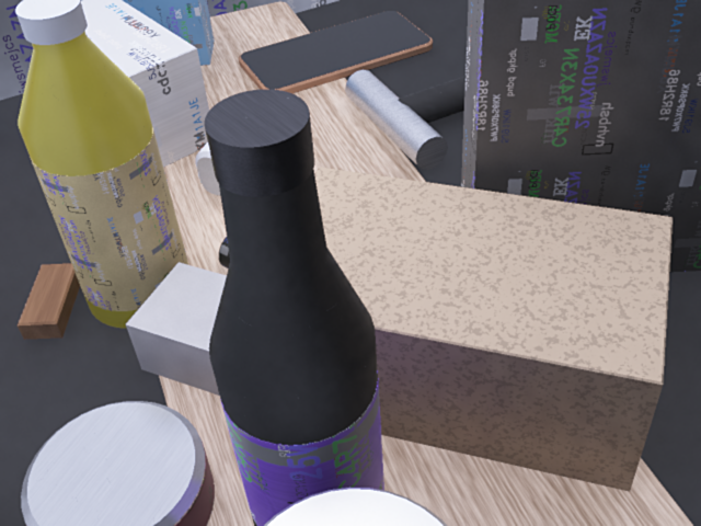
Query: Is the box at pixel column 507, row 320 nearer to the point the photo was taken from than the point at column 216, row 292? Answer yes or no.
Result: Yes
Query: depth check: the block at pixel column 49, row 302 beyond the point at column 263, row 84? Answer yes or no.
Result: No
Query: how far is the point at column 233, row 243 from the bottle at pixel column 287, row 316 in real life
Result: 2.9 cm or so.
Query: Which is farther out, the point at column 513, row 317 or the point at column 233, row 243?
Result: The point at column 513, row 317 is farther.
